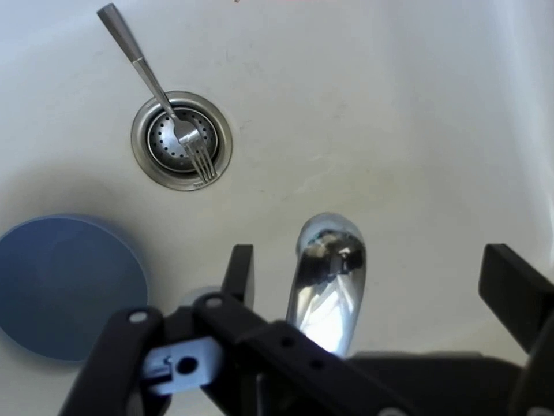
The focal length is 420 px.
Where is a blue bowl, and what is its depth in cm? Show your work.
Location: (64, 288)
Edge pixels: (5, 332), (114, 234)
Apparent size = √((114 - 5)² + (332 - 234)²) = 147 px
True size ≈ 16.2 cm
Distance = focal length · true size / apparent size = 420 · 16.2 / 147 = 46.3 cm
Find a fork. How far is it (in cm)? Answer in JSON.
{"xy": [147, 75], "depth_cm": 45.9}
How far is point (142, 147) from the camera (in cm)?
48.8
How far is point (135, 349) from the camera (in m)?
0.096
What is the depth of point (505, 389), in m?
0.086
